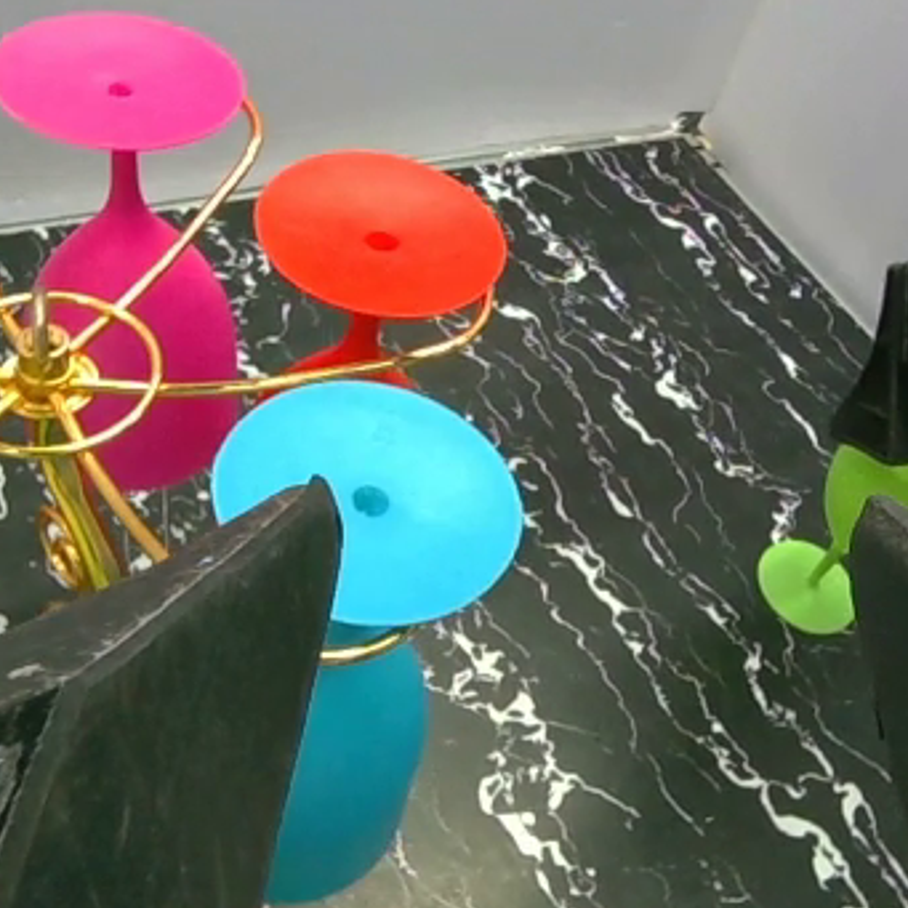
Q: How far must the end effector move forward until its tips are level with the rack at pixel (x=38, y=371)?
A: About 3.6 inches along the axis.
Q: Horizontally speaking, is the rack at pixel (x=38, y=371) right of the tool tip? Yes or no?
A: No
